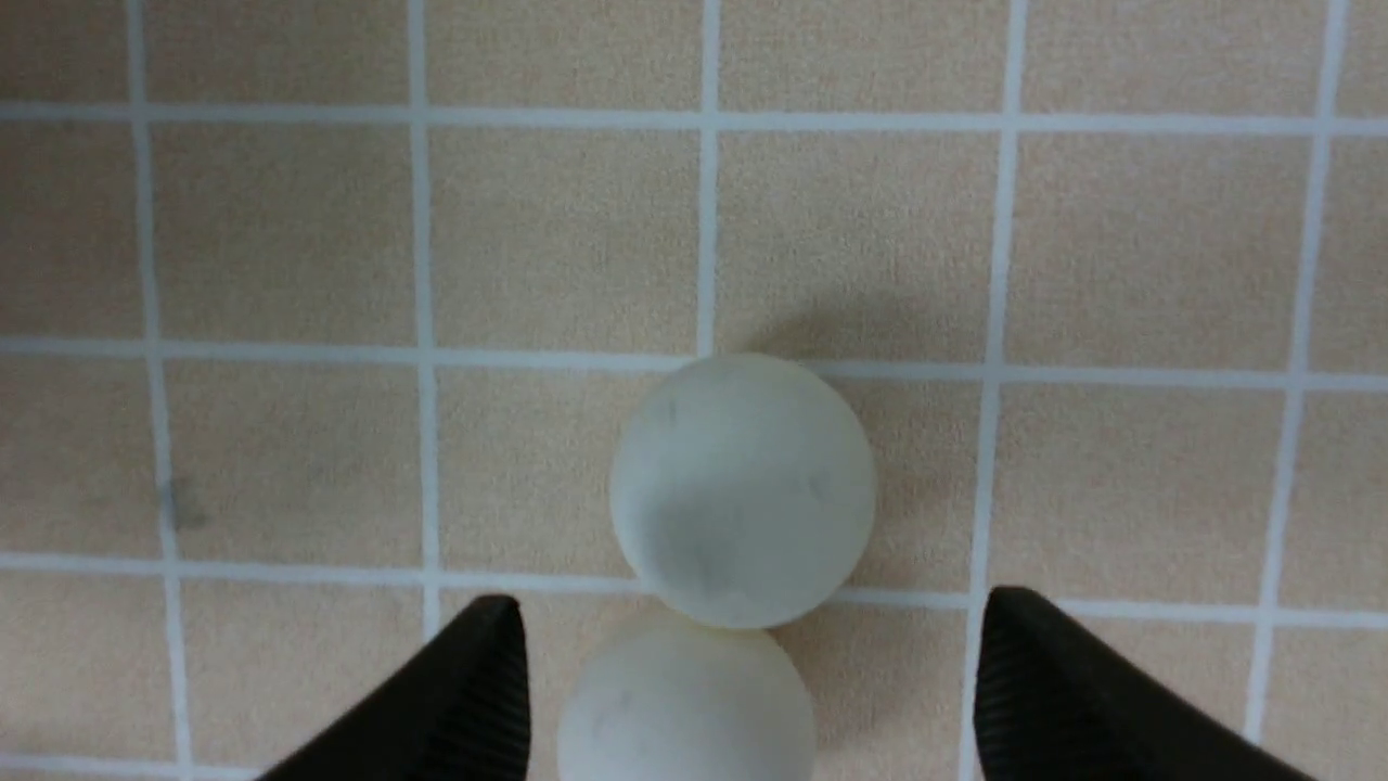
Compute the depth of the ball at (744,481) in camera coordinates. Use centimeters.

12.9 centimeters

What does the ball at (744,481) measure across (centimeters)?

3.7 centimeters

